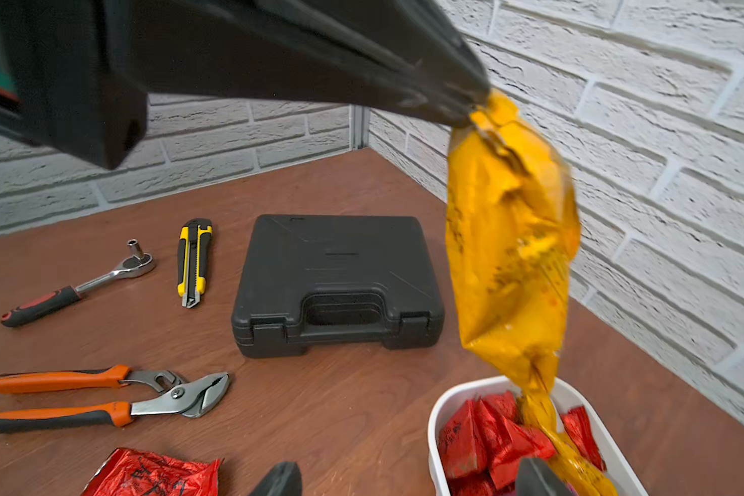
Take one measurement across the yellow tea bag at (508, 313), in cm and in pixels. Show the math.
Actual size: about 3.5 cm
Opposite edges: (458, 321), (567, 304)
Size in pixels = sqrt((567 - 458)^2 + (321 - 304)^2) = 110 px
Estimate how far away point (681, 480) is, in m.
0.354
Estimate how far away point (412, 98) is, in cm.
9.0
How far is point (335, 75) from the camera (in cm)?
8.2
